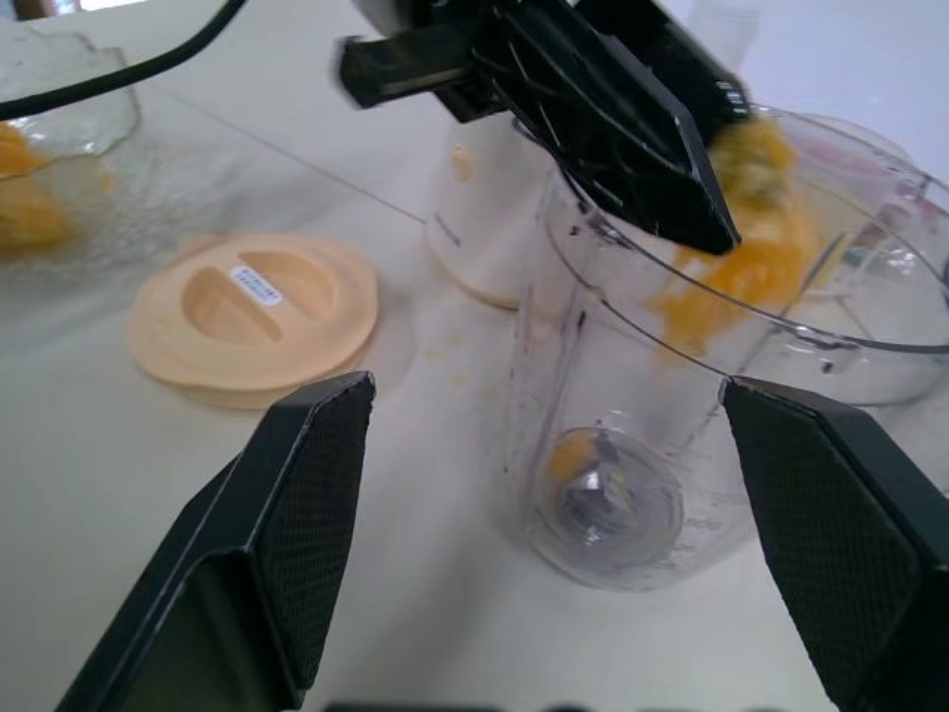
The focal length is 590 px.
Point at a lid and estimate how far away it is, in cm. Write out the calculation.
Pixel: (258, 315)
Endpoints: (131, 319), (374, 319)
Apparent size = 374 − 131 = 243 px
Actual size ≈ 12.7 cm
Distance = focal length × actual size / apparent size = 590 × 12.7 / 243 = 30.8 cm
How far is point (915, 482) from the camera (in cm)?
6.3
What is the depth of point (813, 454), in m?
0.073
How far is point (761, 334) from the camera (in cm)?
13.2
